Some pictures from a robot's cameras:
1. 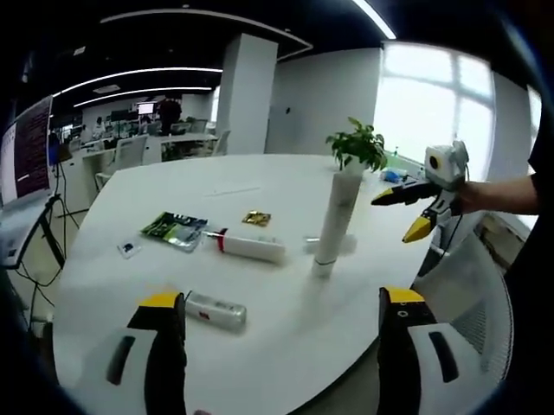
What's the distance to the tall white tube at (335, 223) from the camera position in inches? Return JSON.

{"value_in": 10.5}

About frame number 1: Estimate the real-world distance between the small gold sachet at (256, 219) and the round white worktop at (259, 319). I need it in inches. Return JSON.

{"value_in": 11.1}

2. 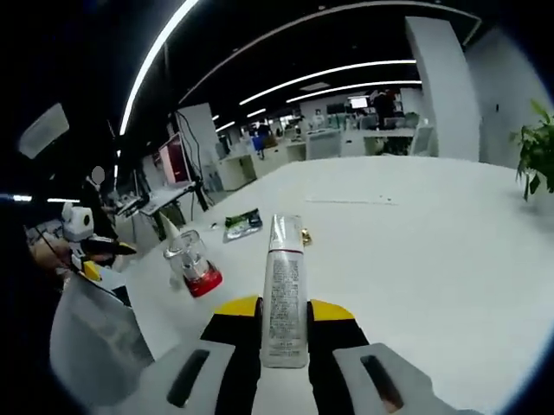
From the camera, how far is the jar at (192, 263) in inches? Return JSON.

{"value_in": 5.5}

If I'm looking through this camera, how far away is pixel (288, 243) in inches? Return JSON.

{"value_in": 5.4}

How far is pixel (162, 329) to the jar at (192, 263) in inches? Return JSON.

{"value_in": 9.6}

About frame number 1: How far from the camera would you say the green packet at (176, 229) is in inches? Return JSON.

{"value_in": 14.7}

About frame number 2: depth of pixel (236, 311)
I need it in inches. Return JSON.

{"value_in": 3.3}

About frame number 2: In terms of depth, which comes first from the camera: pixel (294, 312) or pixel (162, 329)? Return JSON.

{"value": "pixel (294, 312)"}

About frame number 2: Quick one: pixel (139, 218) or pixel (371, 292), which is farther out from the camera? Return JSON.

{"value": "pixel (139, 218)"}

